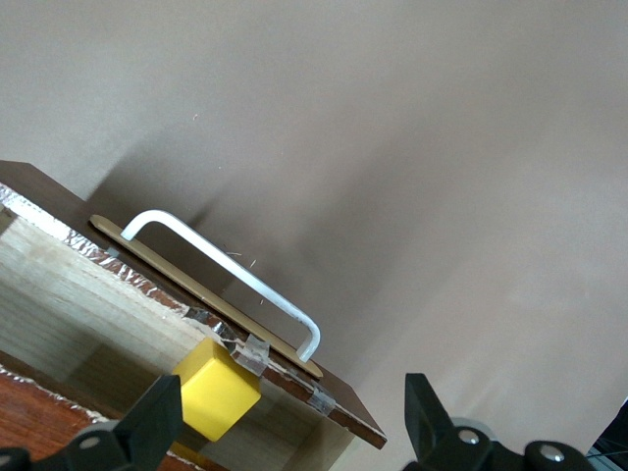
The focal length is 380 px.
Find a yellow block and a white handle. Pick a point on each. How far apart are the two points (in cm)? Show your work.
Yellow block: at (219, 390), depth ≈ 27.3 cm
White handle: at (175, 225), depth ≈ 26.0 cm
Offset in the image plane ≈ 12.1 cm
Depth offset = 27.3 − 26.0 = 1.3 cm
Distance = √(offset in the image plane² + depth offset²) = √(12.1² + 1.3²) = 12.2 cm
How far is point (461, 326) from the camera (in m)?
0.525
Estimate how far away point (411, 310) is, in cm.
50.1
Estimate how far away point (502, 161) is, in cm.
49.3
